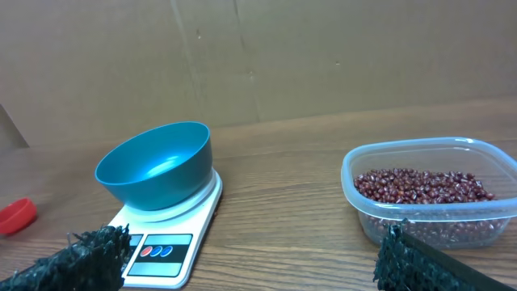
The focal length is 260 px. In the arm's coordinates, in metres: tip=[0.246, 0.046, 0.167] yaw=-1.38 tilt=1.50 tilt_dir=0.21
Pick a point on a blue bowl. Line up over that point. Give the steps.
Blue bowl: pixel (149, 162)
Spot straight below the gripper: below the image
Error right in the image: about -0.213 m
Error up in the image: about 0.305 m
Image right, in the arm's axes = (cos(yaw), sin(yaw)) = (cos(-1.38), sin(-1.38)) = (0.190, -0.982)
Image up, in the arm's axes = (-sin(yaw), cos(yaw)) = (0.982, 0.190)
Move = error right * image right + error up * image up = -0.213 * (0.190, -0.982) + 0.305 * (0.982, 0.190) = (0.259, 0.267) m
Target = tip + move = (0.246, 0.046) + (0.259, 0.267) = (0.505, 0.313) m
Distance to move = sqrt(0.259^2 + 0.267^2) = 0.372 m
Lined up before the move (within 0.02 m)? 0.372 >= 0.02, so no
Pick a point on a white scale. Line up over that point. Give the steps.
White scale: pixel (167, 230)
Spot straight below the gripper: below the image
Error right in the image: about -0.152 m
Error up in the image: about 0.176 m
Image right, in the arm's axes = (cos(yaw), sin(yaw)) = (cos(-1.38), sin(-1.38)) = (0.190, -0.982)
Image up, in the arm's axes = (-sin(yaw), cos(yaw)) = (0.982, 0.190)
Move = error right * image right + error up * image up = -0.152 * (0.190, -0.982) + 0.176 * (0.982, 0.190) = (0.144, 0.183) m
Target = tip + move = (0.246, 0.046) + (0.144, 0.183) = (0.390, 0.229) m
Distance to move = sqrt(0.144^2 + 0.183^2) = 0.233 m
Lined up before the move (within 0.02 m)? 0.233 >= 0.02, so no
